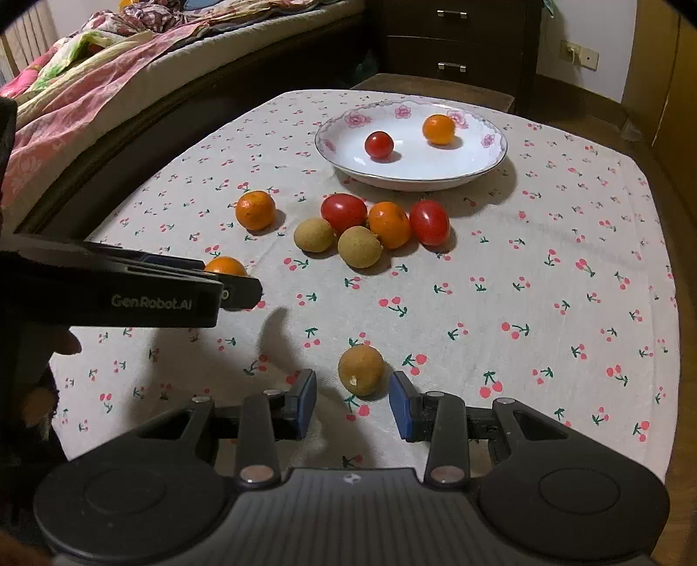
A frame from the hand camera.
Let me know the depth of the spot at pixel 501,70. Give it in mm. 777 mm
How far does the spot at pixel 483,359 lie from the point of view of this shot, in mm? 181 mm
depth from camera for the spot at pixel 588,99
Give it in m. 0.923 m
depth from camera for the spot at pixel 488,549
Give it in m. 0.036 m
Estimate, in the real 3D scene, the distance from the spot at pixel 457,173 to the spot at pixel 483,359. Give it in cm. 18.5 cm
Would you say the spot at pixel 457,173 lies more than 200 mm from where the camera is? yes
